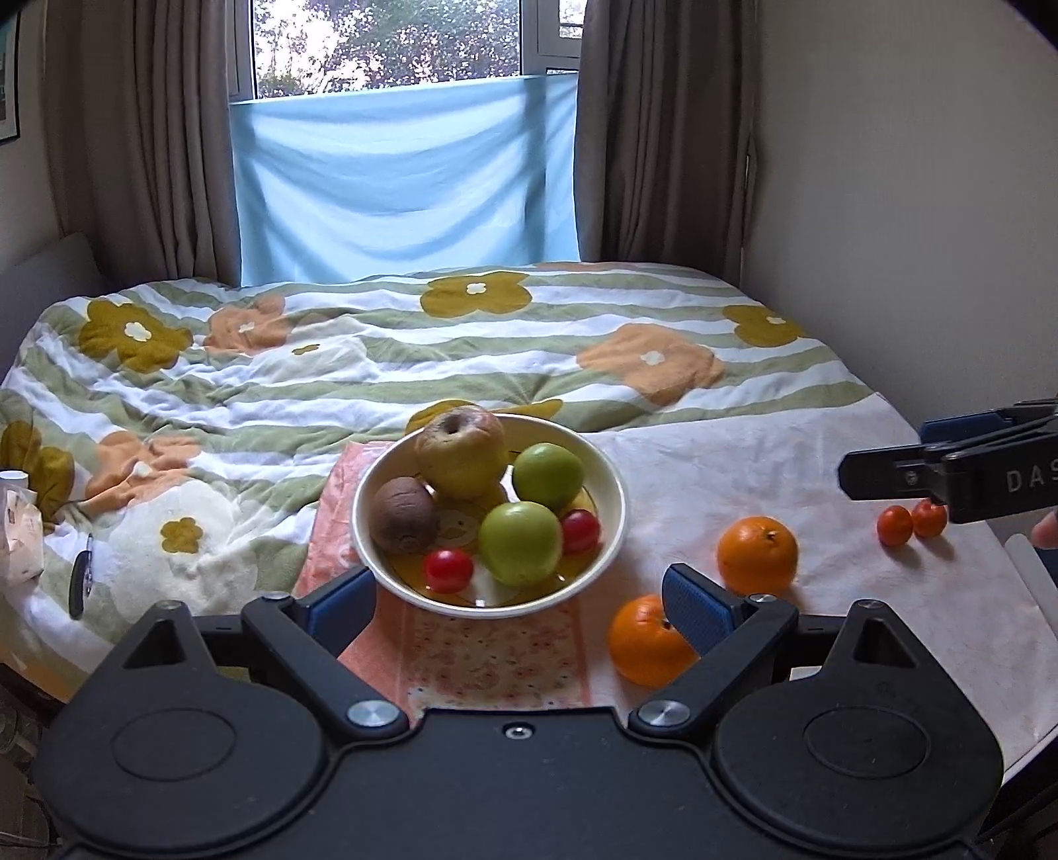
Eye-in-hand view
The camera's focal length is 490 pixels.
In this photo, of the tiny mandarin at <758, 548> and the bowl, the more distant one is the bowl.
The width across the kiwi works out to 49 mm.
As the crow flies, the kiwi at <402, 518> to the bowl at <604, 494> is 149 mm.
